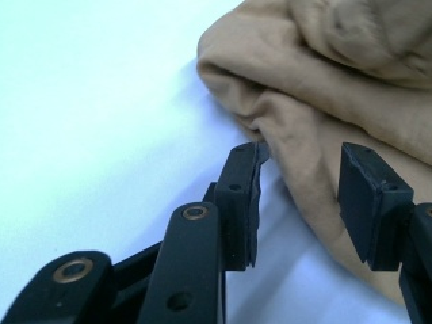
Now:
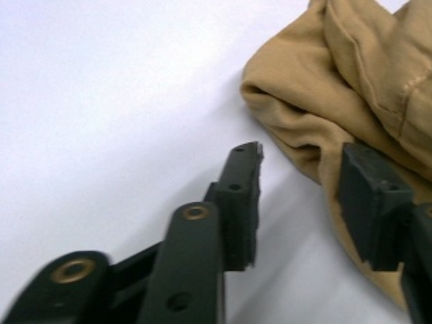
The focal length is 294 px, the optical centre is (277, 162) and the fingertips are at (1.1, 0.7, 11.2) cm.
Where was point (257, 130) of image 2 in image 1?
[223, 118]
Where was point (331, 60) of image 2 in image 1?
[298, 33]
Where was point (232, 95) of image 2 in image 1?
[192, 80]
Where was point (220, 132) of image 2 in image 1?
[184, 121]
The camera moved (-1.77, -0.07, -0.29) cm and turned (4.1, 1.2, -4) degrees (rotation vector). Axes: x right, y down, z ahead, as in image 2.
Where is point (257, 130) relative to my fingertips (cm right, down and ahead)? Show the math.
Match in image 1: (223, 118)
Lens distortion: small
Corrected for the turn = (223, 118) rotated by (-4.1, -1.2, 4) degrees = (220, 135)
Disparity in x = 220 − 257 = -37 px
Pixels from centre = 220 − 277 = -57 px
Depth = (focal length × move right − pixels from centre × move ahead) ÷ disparity = (294 × (-1.77) − (-57) × (-0.29)) ÷ (-37) = (-520.38 − 16.53) ÷ (-37) = -536.91 ÷ (-37) = 14.5 cm
Right of the camera = (x − centre x) × depth ÷ focal length = (257 − 277) × 14.5 ÷ 294 = -1.0 cm
Down from the camera = (y − centre y) × depth ÷ focal length = (130 − 162) × 14.5 ÷ 294 = -1.6 cm
From the fingertips = (right, down, depth) − fingertips = (-1.0, -1.6, 14.5) − (1.1, 0.7, 11.2) = (-2.1, -2.3, 3.3) cm
Between the fingers? no
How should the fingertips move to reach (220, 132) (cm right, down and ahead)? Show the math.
Match in image 1: (184, 121)
Lens distortion: small
Corrected for the turn = (184, 121) rotated by (-4.1, -1.2, 4) degrees = (180, 135)
Disparity in x = 180 − 220 = -40 px
Pixels from centre = 180 − 277 = -97 px
Depth = (focal length × move right − pixels from centre × move ahead) ÷ disparity = (294 × (-1.77) − (-97) × (-0.29)) ÷ (-40) = (-520.38 − 28.13) ÷ (-40) = -548.51 ÷ (-40) = 13.7 cm
Right of the camera = (x − centre x) × depth ÷ focal length = (220 − 277) × 13.7 ÷ 294 = -2.7 cm
Down from the camera = (y − centre y) × depth ÷ focal length = (132 − 162) × 13.7 ÷ 294 = -1.4 cm
From the fingertips = (right, down, depth) − fingertips = (-2.7, -1.4, 13.7) − (1.1, 0.7, 11.2) = (-3.8, -2.1, 2.5) cm
Between the fingers? no
